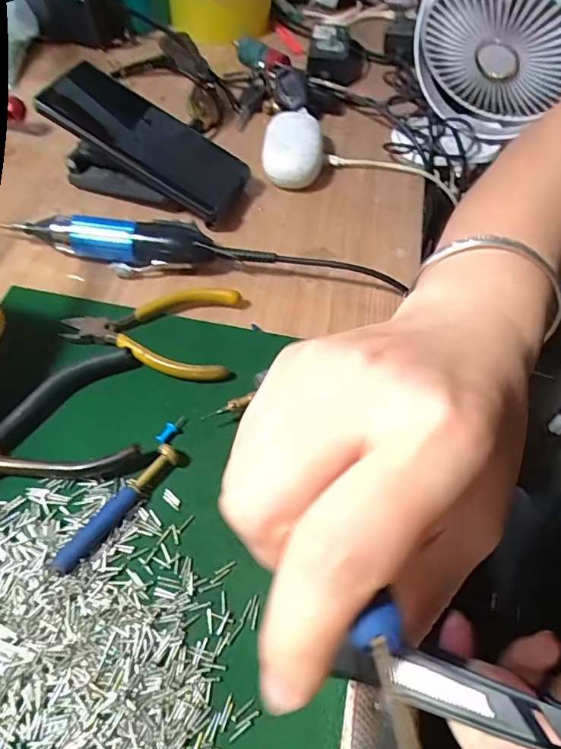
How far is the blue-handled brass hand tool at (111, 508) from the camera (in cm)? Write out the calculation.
Opposite edges: (175, 449), (56, 572)
True size across the line of sight: about 9.7 cm
Size in pixels = sqrt((175 - 56)^2 + (572 - 449)^2) = 171 px
Focal length: about 490 px
Depth = focal length * true size / size in pixels = 490 * 9.7 / 171 = 27.8 cm
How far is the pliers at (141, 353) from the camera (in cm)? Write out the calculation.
Opposite edges: (61, 334), (242, 298)
True size across the line of sight: about 13.2 cm
Size in pixels = sqrt((242 - 61)^2 + (334 - 298)^2) = 185 px
Depth = focal length * true size / size in pixels = 490 * 13.2 / 185 = 35.0 cm
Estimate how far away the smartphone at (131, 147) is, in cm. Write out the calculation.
Opposite edges: (53, 81), (238, 202)
True size across the line of sight: about 18.9 cm
Size in pixels = sqrt((238 - 53)^2 + (202 - 81)^2) = 221 px
Depth = focal length * true size / size in pixels = 490 * 18.9 / 221 = 41.9 cm
